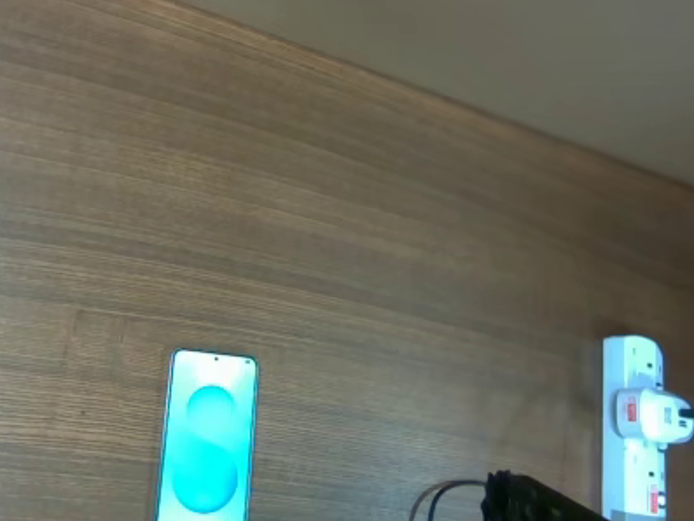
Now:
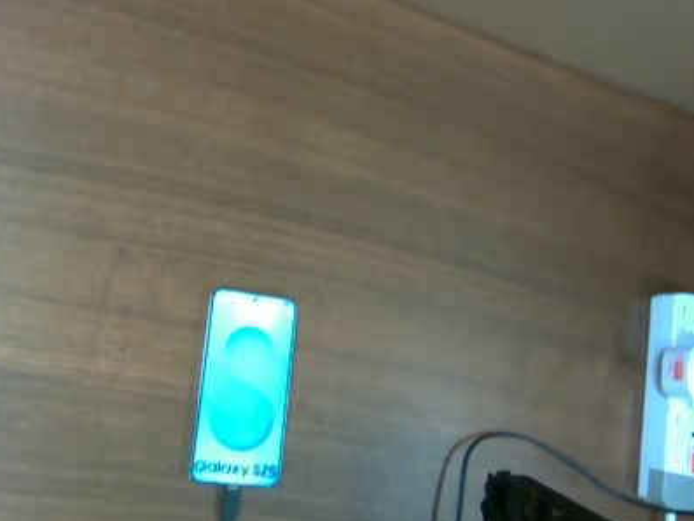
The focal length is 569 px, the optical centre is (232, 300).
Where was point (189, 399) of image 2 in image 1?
[152, 461]
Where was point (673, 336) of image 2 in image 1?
[626, 378]
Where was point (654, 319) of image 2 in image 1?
[607, 361]
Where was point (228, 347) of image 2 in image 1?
[189, 407]
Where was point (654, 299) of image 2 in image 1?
[606, 342]
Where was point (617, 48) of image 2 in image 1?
[556, 104]
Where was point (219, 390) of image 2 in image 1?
[181, 452]
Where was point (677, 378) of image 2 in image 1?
[631, 419]
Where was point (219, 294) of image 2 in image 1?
[180, 354]
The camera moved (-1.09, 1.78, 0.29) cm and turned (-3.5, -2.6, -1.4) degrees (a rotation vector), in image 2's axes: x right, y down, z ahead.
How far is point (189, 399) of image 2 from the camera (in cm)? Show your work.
In image 1: (152, 461)
Lens distortion: small
Without the rotation = (152, 461) rotated by (3.5, 2.6, 1.4) degrees = (176, 422)
Shift in y = 422 - 399 = 23 px
Pixels from centre = 422 - 300 = 122 px
Depth = (focal length * move down - pixels from centre * move ahead) / shift = (569 * 1.78 - 122 * 0.29) / 23 = (1012.82 - 35.38) / 23 = 977.44 / 23 = 42.5 cm
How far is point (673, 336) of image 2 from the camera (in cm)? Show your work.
In image 1: (626, 378)
Lens distortion: too large to triangulate
Depth by eye ~ 54.4 cm
